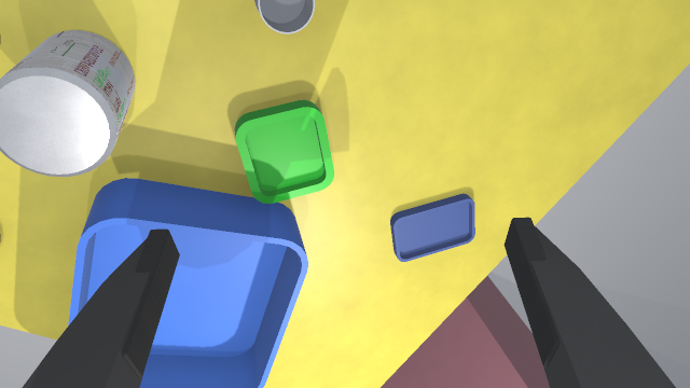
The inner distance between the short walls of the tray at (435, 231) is 92 mm.
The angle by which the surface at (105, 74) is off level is 90°.
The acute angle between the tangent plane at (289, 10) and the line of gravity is 90°.
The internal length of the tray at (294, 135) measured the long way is 74 mm.
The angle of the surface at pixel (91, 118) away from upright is 90°.
